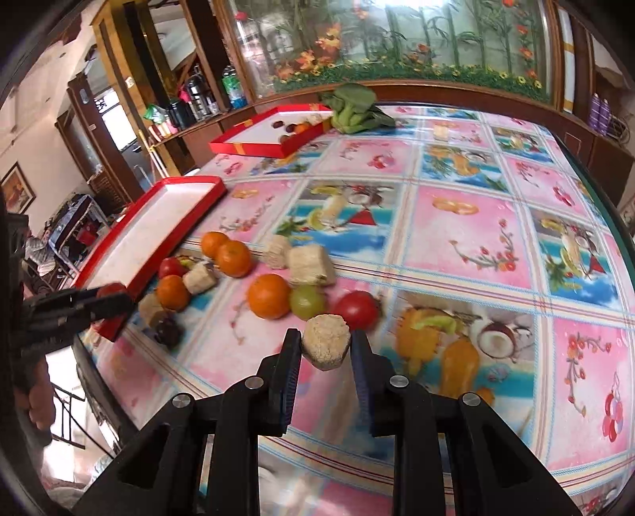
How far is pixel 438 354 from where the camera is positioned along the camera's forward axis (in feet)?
0.485

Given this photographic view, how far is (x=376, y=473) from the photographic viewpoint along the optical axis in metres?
0.105

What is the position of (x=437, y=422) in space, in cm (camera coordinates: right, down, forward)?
(3.6, 4.7, 6.1)

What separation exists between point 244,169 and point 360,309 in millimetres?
375

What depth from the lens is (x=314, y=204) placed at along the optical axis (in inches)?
11.16

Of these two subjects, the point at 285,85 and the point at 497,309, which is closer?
the point at 497,309

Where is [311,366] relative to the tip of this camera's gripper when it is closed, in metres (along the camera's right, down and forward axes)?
(-0.010, 0.029, 0.034)

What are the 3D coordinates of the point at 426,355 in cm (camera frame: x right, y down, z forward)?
(7.0, 5.6, 15.0)

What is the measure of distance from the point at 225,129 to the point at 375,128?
128.8cm

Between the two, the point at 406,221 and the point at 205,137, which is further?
the point at 205,137

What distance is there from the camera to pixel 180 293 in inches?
8.29

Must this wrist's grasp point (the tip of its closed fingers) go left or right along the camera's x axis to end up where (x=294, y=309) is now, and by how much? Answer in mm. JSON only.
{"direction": "left", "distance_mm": 23}

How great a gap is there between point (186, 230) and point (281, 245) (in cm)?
17.8

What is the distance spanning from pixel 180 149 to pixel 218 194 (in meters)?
2.043

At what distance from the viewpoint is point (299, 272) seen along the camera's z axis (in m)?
0.184

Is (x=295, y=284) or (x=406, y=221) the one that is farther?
(x=406, y=221)

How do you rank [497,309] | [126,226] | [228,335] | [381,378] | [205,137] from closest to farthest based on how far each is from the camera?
[381,378]
[497,309]
[228,335]
[126,226]
[205,137]

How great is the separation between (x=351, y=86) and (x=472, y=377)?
48.0 cm

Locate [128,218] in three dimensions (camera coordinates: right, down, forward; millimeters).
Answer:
(-374, -106, 347)

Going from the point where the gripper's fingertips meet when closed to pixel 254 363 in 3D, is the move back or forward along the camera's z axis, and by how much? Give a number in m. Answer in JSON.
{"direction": "forward", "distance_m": 0.043}

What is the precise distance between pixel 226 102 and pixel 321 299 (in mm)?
1696

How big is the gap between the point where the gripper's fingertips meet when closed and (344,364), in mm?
42

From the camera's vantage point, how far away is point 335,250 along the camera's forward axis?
0.229 meters

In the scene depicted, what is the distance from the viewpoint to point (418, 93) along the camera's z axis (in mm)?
898

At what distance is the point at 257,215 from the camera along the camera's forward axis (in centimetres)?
29.8

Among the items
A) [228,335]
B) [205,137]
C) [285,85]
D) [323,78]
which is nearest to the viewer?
[228,335]

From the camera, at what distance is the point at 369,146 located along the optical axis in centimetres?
36.3
